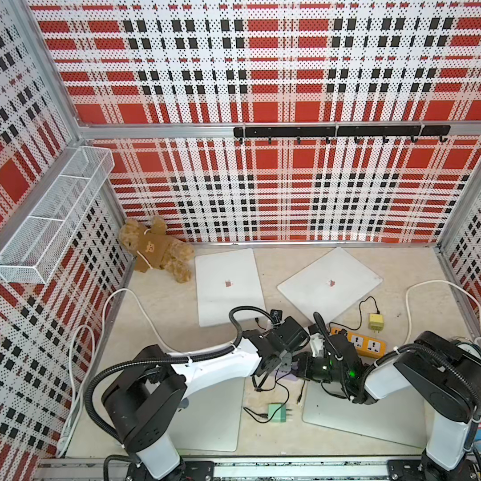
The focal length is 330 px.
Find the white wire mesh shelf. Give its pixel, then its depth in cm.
(30, 254), 69.5 cm
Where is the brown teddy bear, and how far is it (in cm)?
(151, 247), 111.5 cm
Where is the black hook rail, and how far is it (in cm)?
(327, 132), 90.0 cm
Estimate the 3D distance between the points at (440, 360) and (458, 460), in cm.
23.0
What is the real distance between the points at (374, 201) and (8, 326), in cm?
109.3
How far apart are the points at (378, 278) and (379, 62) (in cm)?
62.6
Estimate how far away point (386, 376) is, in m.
0.62
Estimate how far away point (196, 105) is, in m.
0.87
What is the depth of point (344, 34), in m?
0.76
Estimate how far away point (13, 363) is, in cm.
70.7
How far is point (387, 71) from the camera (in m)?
0.82
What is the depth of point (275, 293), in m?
1.10
